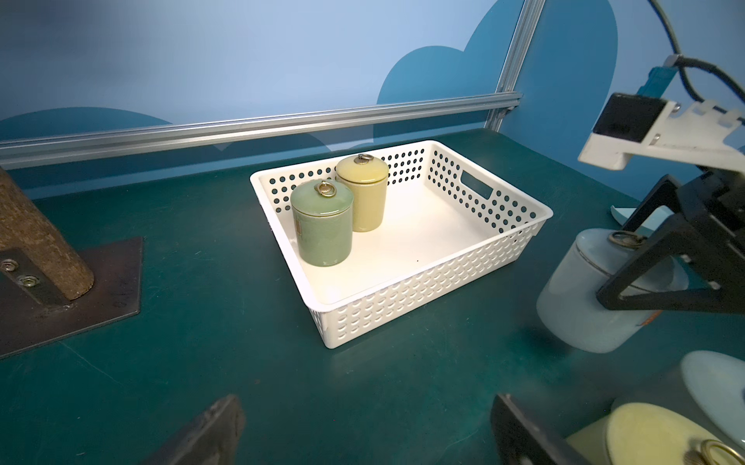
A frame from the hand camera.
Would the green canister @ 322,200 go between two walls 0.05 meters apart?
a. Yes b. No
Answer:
b
